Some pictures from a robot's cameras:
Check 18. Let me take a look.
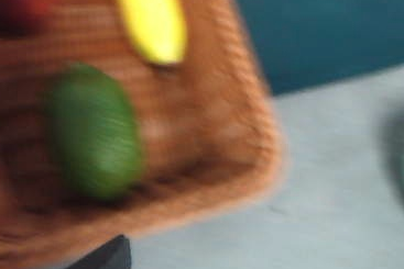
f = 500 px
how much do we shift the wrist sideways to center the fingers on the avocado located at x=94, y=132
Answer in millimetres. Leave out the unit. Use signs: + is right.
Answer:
-103
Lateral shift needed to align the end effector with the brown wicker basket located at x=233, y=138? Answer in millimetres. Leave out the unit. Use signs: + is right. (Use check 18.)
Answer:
-28
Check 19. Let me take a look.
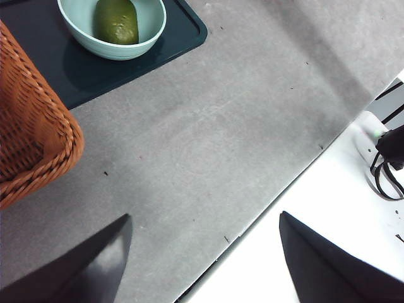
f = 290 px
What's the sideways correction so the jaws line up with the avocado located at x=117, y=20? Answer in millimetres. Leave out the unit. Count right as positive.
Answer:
-108
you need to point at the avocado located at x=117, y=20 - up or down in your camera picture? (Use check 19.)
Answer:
up
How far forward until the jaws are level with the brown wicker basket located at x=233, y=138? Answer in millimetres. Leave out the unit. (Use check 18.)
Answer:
215
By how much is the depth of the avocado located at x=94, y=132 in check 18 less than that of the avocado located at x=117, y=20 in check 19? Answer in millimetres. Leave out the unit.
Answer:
56
